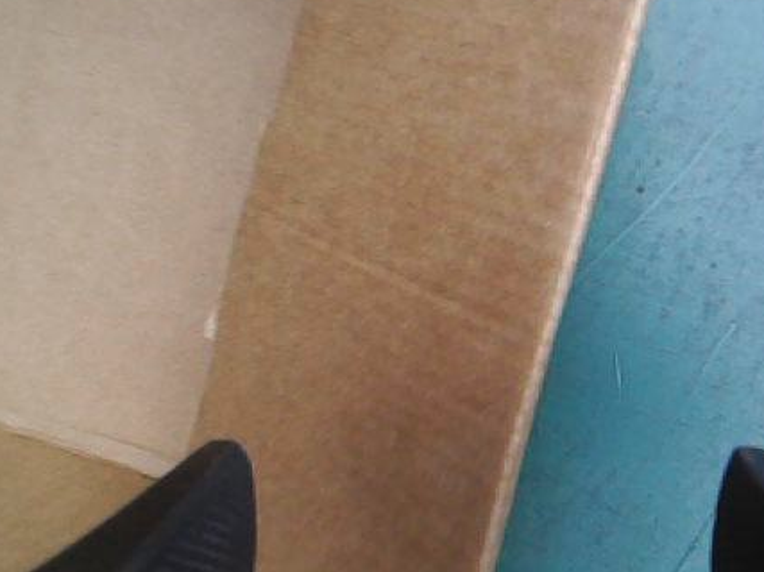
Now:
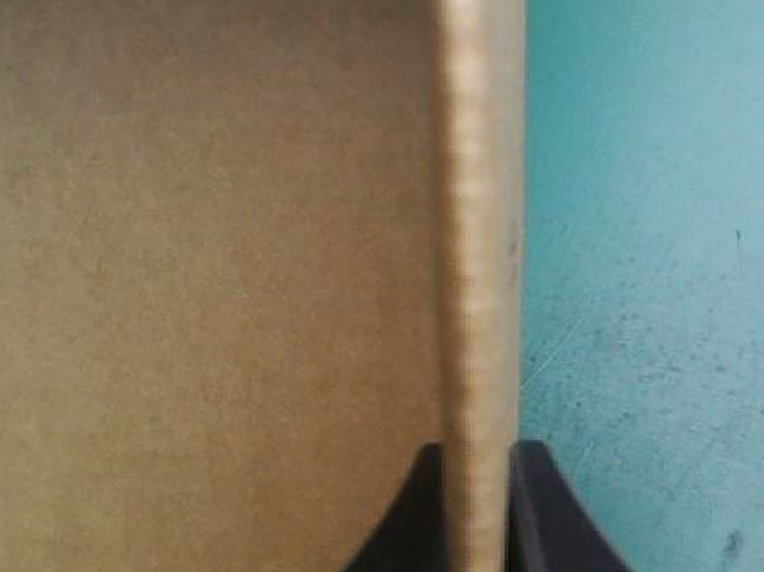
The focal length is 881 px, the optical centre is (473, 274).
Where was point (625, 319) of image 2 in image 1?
out of view
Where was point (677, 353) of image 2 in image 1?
out of view
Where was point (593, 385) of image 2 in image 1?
[738, 235]
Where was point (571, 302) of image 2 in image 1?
[707, 95]
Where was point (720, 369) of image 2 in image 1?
out of view
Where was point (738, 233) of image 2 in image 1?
out of view
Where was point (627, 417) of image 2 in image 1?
out of view
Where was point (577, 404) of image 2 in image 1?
[711, 266]
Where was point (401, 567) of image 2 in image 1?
on the gripper
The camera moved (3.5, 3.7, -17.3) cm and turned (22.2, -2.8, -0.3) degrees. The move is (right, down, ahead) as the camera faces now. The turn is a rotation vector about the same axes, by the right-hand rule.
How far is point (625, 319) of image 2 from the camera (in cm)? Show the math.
Match in image 1: out of view, so can't triangulate
Estimated depth ≈ 43.0 cm
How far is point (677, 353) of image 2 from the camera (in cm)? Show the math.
Match in image 1: out of view, so can't triangulate
Estimated depth ≈ 41.9 cm
